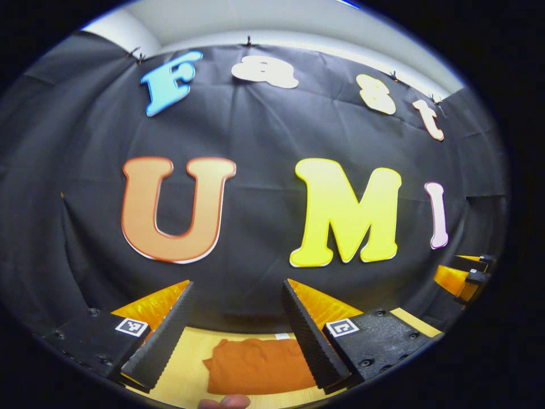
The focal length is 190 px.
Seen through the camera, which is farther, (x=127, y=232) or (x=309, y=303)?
(x=127, y=232)

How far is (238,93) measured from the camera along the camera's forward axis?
0.400 meters

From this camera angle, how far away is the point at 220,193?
1.178 feet

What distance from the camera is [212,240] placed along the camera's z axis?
0.344m

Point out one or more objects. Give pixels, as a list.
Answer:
- wooden desk (183,369)
- orange garment (259,366)

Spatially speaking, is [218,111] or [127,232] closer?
[127,232]

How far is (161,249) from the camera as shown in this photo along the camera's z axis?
0.321m

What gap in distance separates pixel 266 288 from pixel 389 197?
15.61 inches

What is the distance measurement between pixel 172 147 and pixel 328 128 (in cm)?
38.5

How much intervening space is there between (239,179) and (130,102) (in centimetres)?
46.2

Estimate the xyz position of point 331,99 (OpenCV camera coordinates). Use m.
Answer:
(0.188, -0.348, 0.432)

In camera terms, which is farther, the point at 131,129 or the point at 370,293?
the point at 370,293

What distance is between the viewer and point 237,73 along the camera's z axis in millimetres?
390

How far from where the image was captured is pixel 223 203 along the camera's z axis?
35.8 cm

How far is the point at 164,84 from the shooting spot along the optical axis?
0.354 metres

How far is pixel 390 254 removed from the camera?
40.2 cm

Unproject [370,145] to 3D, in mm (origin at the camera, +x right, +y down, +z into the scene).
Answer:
(276, -181, 421)

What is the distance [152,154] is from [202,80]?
294 mm
